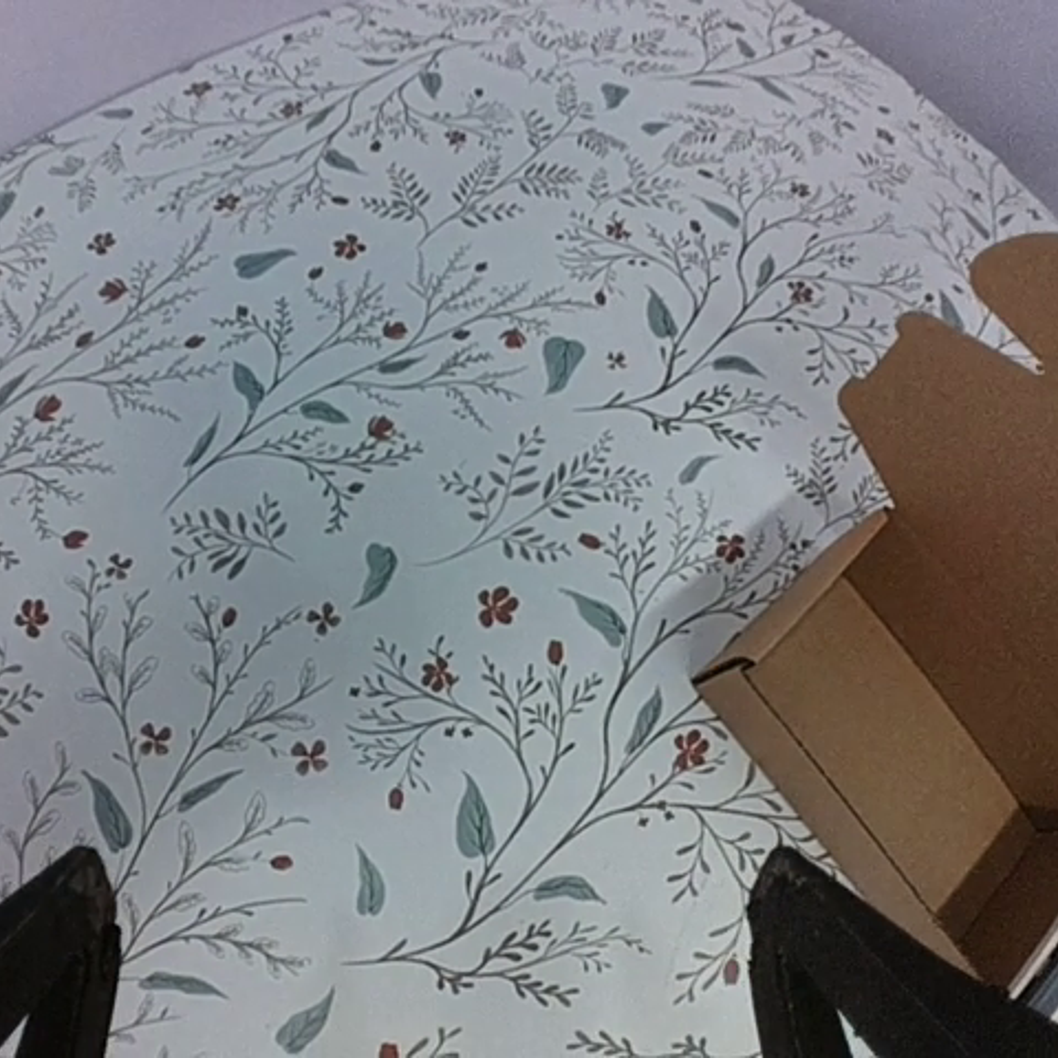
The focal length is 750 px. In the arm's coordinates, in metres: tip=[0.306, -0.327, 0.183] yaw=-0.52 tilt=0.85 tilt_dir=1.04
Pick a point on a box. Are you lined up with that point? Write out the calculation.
Box: pixel (933, 693)
Going straight down, the gripper lands at: (429, 858)
Offset right in the image ≈ 0.224 m
Offset up in the image ≈ 0.052 m
Image right, in the arm's axes = (cos(yaw), sin(yaw)) = (cos(-0.52), sin(-0.52)) = (0.868, -0.497)
Image up, in the arm's axes = (-sin(yaw), cos(yaw)) = (0.497, 0.868)
Move = offset right · image right + offset up · image up = 0.224 · (0.868, -0.497) + 0.052 · (0.497, 0.868) = (0.220, -0.066) m
Target = tip + move = (0.306, -0.327) + (0.220, -0.066) = (0.526, -0.393) m
Distance to move = √(0.220² + (-0.066)²) = 0.230 m
Lined up (within 0.02 m)? 0.230 ≥ 0.02, so no
